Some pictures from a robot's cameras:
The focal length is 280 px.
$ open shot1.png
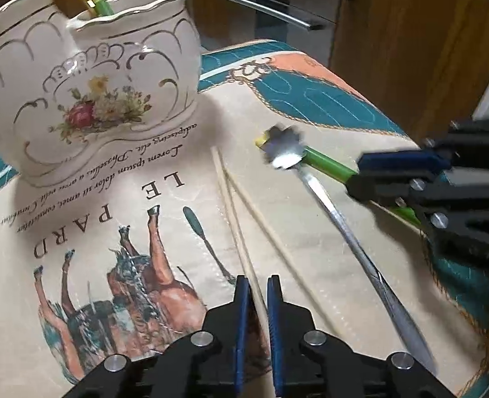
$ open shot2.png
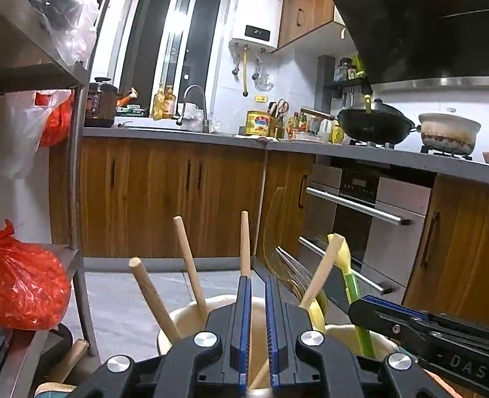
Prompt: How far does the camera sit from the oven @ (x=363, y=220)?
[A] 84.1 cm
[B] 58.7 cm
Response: A

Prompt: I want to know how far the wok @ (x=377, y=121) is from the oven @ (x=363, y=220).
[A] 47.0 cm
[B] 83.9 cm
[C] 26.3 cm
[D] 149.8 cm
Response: A

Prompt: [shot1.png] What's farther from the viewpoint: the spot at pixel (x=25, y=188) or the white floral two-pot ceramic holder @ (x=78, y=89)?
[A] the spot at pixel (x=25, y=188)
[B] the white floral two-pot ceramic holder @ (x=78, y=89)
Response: A

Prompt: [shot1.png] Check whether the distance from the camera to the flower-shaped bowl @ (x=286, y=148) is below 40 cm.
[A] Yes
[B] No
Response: A

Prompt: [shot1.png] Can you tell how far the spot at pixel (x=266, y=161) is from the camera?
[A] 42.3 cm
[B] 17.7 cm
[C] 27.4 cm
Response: B

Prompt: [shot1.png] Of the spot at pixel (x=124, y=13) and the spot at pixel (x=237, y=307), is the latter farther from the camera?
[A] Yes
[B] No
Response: B

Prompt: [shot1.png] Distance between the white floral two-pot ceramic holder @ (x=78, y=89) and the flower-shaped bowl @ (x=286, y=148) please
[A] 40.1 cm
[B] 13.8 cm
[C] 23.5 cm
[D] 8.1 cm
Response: B

